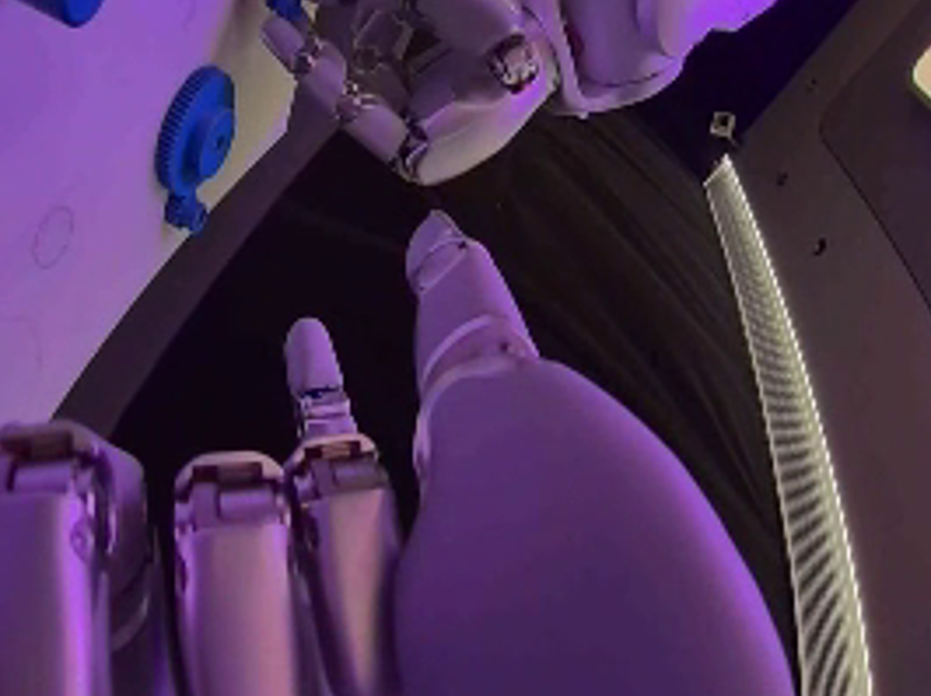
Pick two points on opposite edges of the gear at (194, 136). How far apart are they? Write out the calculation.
True size ≈ 7.4 cm
Endpoints: (168, 217), (218, 68)
Apparent size = √((218 − 168)² + (217 − 68)²) = 157 px
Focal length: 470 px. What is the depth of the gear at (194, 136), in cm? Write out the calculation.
Distance = focal length × true size ÷ apparent size = 470 × 7.4 ÷ 157 = 22.2 cm
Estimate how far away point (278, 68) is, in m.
0.293
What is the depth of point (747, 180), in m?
2.418
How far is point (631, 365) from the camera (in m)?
1.403
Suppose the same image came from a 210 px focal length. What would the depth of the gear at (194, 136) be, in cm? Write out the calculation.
Distance = focal length × true size ÷ apparent size = 210 × 7.4 ÷ 157 = 9.9 cm
